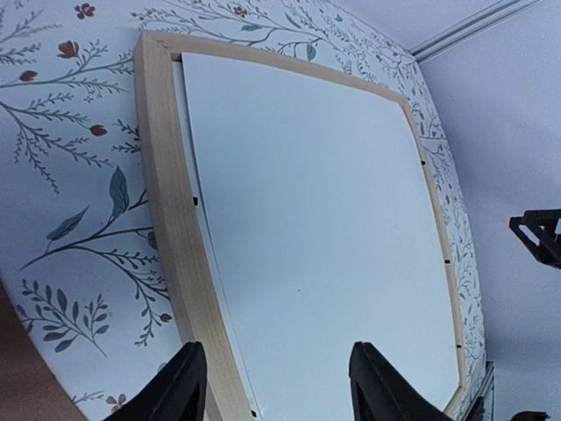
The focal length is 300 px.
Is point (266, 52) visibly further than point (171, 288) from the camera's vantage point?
Yes

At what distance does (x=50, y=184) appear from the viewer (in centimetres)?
12.6

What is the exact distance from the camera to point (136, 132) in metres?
0.164

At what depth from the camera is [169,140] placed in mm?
150

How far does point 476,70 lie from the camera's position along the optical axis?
0.496m

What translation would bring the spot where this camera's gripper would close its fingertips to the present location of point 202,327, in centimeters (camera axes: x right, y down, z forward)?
(-3.8, 0.8, 4.3)

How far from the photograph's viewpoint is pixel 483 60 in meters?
0.479

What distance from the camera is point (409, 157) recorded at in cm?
33.6

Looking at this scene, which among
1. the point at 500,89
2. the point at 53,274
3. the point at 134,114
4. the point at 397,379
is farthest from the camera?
the point at 500,89

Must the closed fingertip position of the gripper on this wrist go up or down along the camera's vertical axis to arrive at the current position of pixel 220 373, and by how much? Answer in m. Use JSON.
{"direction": "down", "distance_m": 0.034}

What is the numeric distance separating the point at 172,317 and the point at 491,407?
0.757m

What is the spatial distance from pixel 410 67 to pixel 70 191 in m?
0.588

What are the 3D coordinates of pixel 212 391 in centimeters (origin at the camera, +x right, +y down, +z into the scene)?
(-3.3, 9.5, 13.1)

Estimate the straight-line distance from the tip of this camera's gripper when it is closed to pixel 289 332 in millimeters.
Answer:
88

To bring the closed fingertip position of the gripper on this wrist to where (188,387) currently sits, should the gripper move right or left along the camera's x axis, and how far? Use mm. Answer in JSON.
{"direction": "left", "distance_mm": 26}

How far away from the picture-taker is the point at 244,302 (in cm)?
16.2

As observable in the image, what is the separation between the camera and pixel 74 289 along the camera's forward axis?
0.123 metres

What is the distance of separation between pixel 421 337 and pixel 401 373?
5.1 centimetres

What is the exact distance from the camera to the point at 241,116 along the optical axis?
0.631ft

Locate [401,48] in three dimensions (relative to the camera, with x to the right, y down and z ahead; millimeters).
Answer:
(246, -314, 504)

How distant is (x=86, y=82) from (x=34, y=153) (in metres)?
0.056

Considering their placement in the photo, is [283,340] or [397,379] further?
[283,340]

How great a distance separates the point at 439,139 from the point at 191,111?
0.485 m

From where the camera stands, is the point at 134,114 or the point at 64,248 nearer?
the point at 64,248

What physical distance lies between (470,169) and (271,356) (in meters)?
0.584

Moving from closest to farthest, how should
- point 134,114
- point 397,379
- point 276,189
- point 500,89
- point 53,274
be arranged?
point 397,379 < point 53,274 < point 134,114 < point 276,189 < point 500,89

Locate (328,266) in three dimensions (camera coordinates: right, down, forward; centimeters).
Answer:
(3.6, 4.3, 21.0)
